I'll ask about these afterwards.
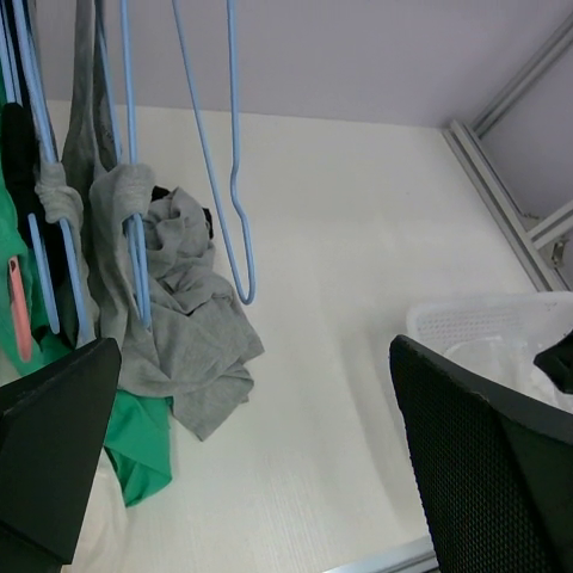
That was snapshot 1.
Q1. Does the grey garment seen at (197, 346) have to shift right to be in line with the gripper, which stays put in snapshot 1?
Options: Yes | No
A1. Yes

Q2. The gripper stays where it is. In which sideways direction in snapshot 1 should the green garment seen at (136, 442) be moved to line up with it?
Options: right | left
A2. right

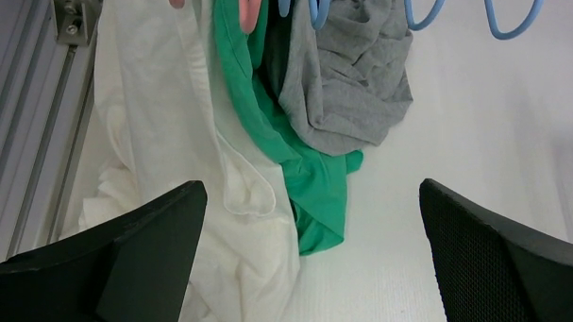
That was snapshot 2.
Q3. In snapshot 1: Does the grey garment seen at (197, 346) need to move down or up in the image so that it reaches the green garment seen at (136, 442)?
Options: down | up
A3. down

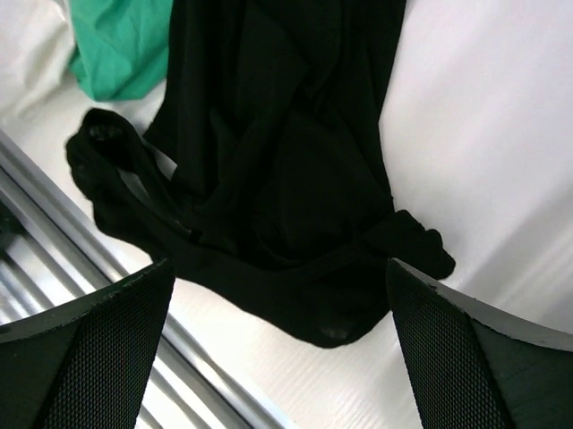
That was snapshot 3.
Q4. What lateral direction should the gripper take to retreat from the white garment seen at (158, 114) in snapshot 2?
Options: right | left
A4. right

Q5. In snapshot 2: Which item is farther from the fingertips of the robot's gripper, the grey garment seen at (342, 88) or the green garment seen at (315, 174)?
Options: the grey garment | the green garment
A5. the grey garment

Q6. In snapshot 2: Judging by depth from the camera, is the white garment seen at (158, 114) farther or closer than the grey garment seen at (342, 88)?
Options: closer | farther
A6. closer

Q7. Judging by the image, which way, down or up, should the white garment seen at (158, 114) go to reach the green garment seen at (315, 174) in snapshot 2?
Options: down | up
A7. down

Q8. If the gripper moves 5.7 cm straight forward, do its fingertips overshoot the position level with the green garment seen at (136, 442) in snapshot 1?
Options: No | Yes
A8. No

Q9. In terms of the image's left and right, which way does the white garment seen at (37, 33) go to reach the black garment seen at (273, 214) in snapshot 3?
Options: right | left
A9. right

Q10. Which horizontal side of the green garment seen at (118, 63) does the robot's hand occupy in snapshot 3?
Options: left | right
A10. right

